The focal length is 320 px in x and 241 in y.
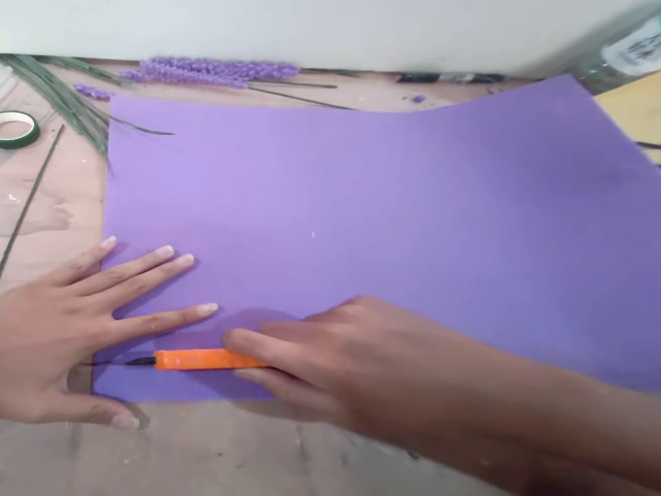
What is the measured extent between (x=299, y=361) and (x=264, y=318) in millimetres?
78

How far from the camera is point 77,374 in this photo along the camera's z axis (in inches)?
6.38

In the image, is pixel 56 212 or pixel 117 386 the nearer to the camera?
pixel 117 386

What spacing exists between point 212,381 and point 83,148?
291 millimetres

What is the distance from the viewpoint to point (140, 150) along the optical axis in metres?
0.263

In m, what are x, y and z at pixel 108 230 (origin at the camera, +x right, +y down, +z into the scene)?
(-0.163, -0.022, 0.221)

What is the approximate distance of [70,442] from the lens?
0.143 metres

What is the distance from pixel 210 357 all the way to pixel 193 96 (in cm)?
35.3

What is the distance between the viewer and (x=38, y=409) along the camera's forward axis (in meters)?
0.118

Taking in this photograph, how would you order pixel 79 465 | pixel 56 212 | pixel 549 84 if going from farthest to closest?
pixel 549 84
pixel 56 212
pixel 79 465

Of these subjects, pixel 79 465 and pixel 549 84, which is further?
pixel 549 84

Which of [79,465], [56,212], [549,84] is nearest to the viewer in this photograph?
[79,465]

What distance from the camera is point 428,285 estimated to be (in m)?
0.325

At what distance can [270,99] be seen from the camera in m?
0.383

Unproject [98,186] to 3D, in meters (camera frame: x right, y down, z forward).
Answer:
(-0.185, -0.077, 0.236)

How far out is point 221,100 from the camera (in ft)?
1.143

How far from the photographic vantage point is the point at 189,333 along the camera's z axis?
0.213m

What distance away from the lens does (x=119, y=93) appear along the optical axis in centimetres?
29.7

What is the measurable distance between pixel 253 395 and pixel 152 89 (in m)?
0.403

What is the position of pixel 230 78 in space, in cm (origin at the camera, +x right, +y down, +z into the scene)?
(-9.9, -25.0, 36.3)

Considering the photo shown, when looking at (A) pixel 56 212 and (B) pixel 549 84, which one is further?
(B) pixel 549 84

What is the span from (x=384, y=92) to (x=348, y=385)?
437mm

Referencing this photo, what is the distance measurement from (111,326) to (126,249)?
8.9 cm
